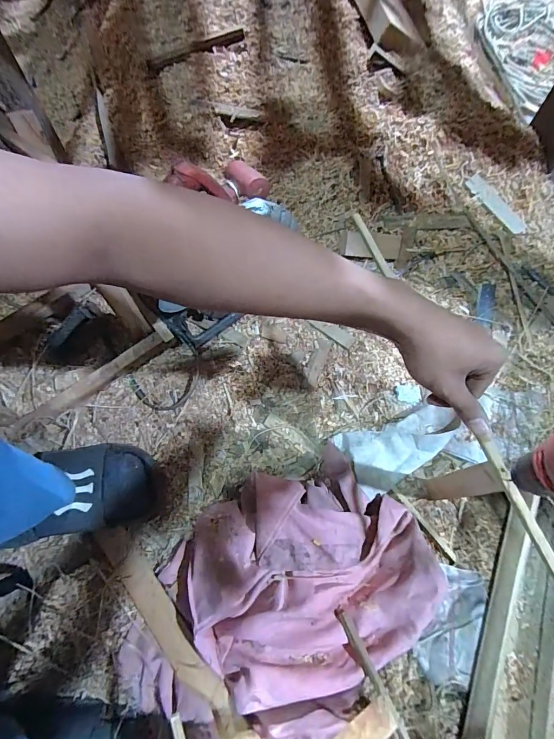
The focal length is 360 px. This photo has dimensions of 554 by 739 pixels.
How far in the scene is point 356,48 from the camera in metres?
0.765

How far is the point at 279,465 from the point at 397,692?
28.4cm

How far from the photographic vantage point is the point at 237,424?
1.794ft

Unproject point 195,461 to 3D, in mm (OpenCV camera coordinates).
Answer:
(-117, 131, 519)

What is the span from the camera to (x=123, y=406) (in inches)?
22.34

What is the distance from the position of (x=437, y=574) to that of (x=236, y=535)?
0.802 feet

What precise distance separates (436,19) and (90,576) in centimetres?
143.2

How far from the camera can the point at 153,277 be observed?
0.251 metres

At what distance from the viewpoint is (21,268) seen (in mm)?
200

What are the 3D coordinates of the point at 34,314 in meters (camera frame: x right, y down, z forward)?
(-0.393, -0.090, 0.592)

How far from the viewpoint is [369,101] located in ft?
2.393

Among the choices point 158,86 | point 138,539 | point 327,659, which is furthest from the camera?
point 158,86

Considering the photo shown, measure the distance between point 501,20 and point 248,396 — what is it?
1286 millimetres

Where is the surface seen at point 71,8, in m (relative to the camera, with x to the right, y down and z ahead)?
(-0.582, -1.023, 1.034)

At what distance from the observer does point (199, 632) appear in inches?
16.19

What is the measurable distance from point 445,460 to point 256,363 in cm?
31.2

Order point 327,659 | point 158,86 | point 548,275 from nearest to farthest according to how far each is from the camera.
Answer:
point 327,659
point 548,275
point 158,86

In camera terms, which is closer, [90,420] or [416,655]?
[416,655]

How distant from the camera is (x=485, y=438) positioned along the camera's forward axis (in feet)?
1.090

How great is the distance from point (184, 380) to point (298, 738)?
0.458 meters

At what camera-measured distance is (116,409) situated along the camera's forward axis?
1.859 ft

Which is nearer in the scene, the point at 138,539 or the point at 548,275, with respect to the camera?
the point at 138,539

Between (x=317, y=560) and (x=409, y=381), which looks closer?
(x=317, y=560)
